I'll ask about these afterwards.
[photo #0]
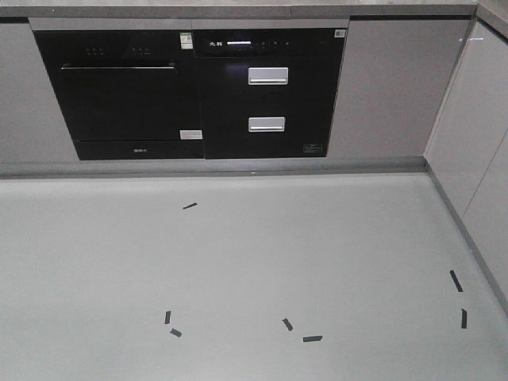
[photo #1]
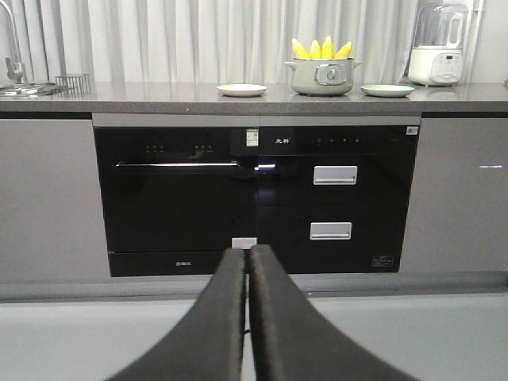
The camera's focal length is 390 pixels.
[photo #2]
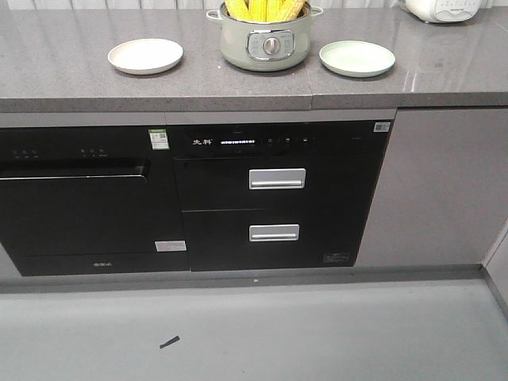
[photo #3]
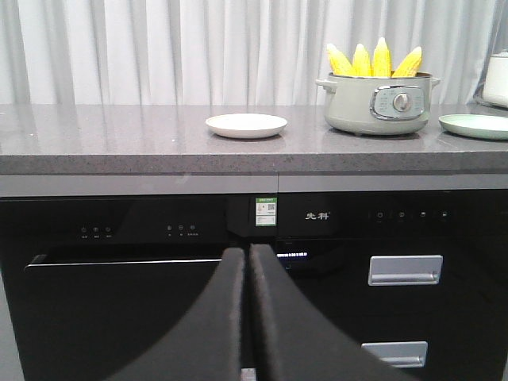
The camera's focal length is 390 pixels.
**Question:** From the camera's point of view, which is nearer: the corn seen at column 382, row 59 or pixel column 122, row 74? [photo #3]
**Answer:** corn seen at column 382, row 59

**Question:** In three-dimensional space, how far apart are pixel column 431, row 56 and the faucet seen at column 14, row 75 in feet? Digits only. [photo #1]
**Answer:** 6.2

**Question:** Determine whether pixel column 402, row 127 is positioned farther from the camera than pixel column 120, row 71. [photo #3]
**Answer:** no

